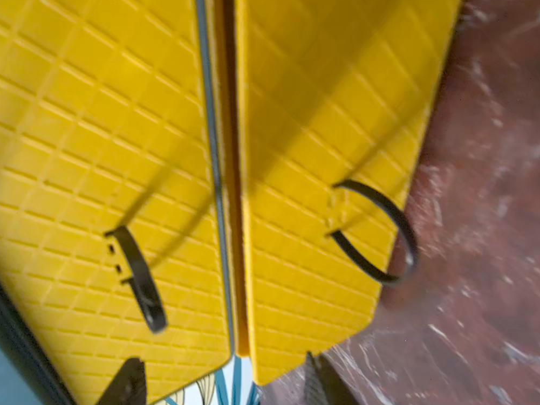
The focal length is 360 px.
[request] Compute the distance along the gripper's forward axis from the finger tips to the yellow toolbox located at (125, 80).
[reply] 0.029 metres
[request] Compute the distance along the gripper's forward axis from the finger tips to the drawer located at (13, 19).
[reply] 0.018 metres
[request] Report the horizontal and vertical correction that brings the gripper in line with the yellow toolbox located at (125, 80).
[reply] 0.026 metres to the left; 0.065 metres up
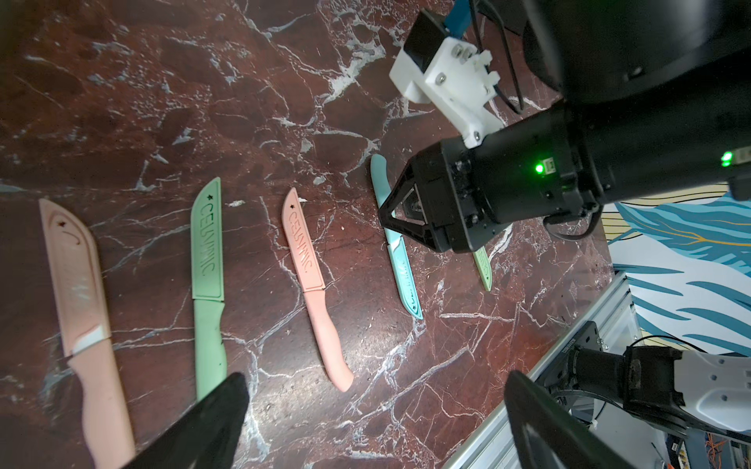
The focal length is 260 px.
[request] Compute the distance along the gripper's forward axis from the finger tips to the teal fruit knife located at (397, 249).
[reply] 0.179 metres
[request] Compute the distance along the gripper's forward axis from the finger tips to the sage green knife located at (207, 206).
[reply] 0.121 metres
[request] Report the horizontal and vertical correction that brings the gripper in line with the sage green knife located at (207, 206).
[reply] 0.124 metres to the left; 0.017 metres up
